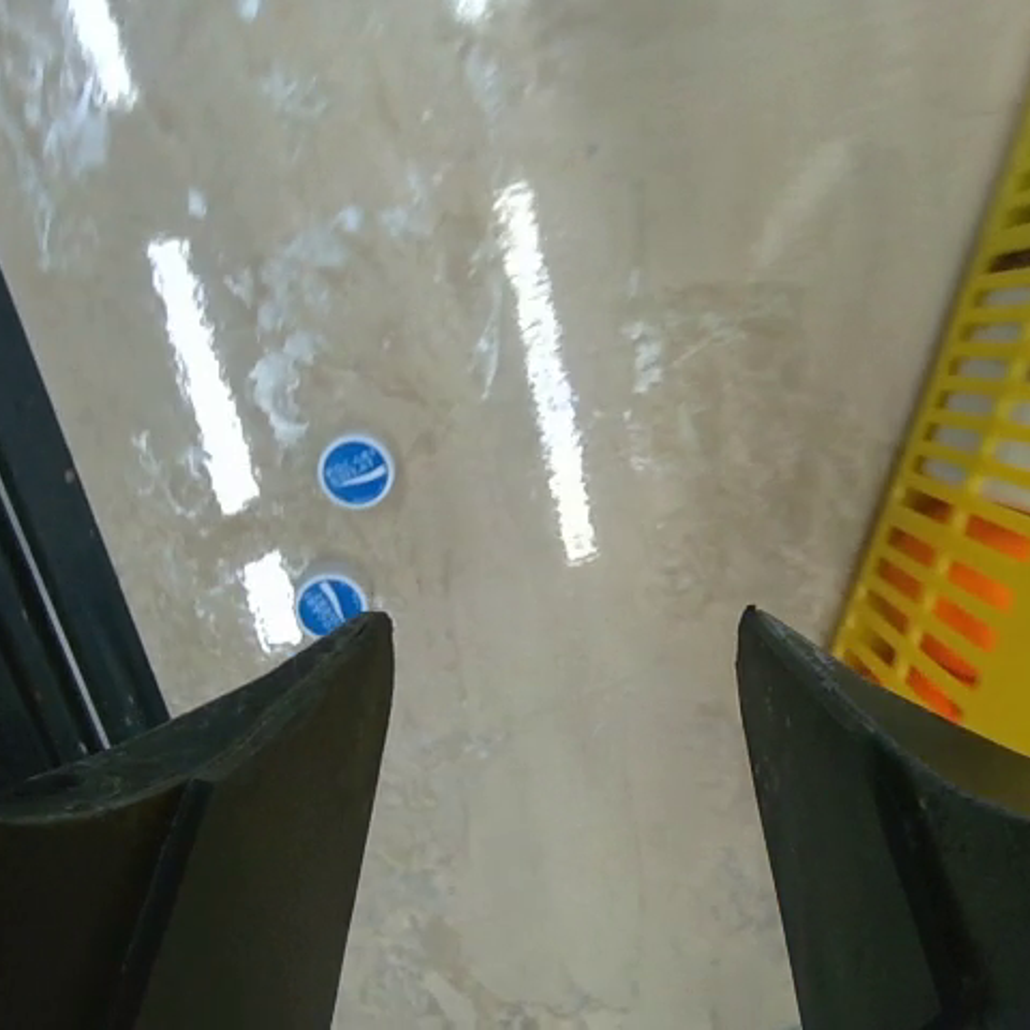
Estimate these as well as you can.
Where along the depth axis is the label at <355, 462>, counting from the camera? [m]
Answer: 0.336 m
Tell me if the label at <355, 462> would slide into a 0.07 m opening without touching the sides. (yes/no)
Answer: yes
